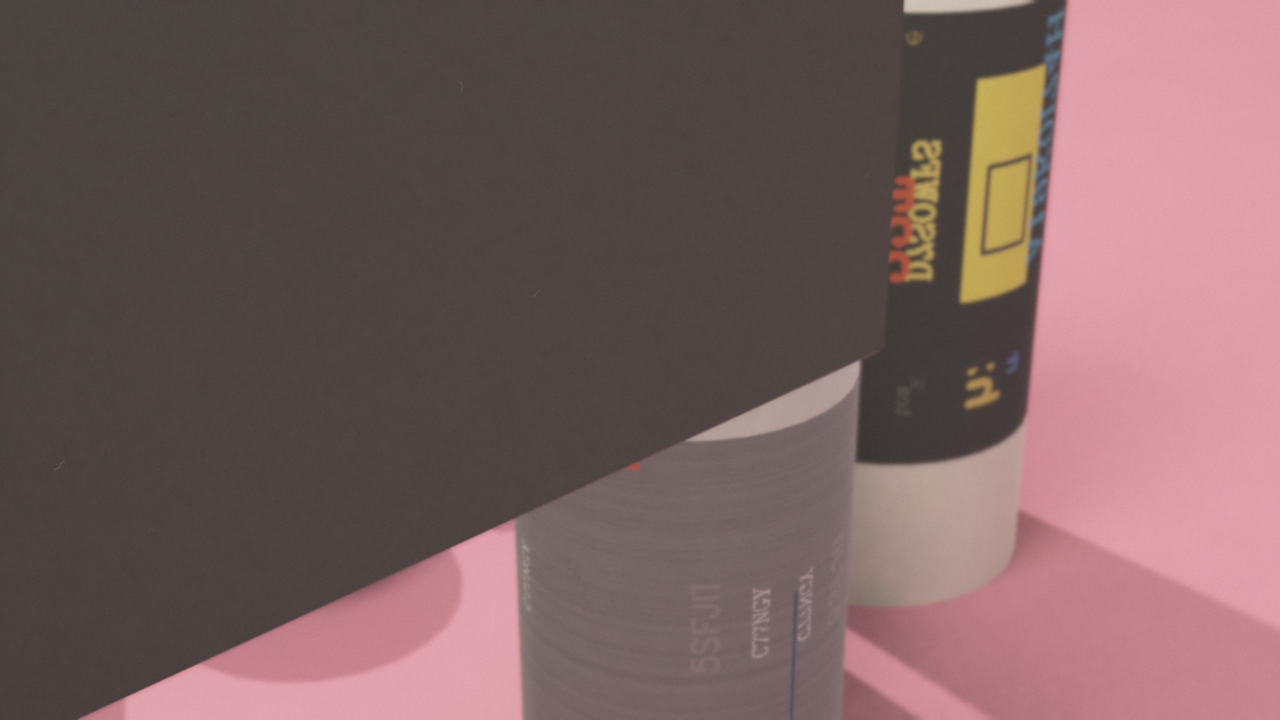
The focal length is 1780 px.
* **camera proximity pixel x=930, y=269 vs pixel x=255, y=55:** pixel x=255, y=55
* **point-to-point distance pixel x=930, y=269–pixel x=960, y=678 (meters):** 0.096
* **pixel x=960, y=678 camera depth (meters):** 0.416
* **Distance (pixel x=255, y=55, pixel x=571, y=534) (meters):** 0.142
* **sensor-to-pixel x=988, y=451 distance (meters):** 0.434
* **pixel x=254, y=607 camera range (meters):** 0.185
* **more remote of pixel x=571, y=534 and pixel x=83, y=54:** pixel x=571, y=534
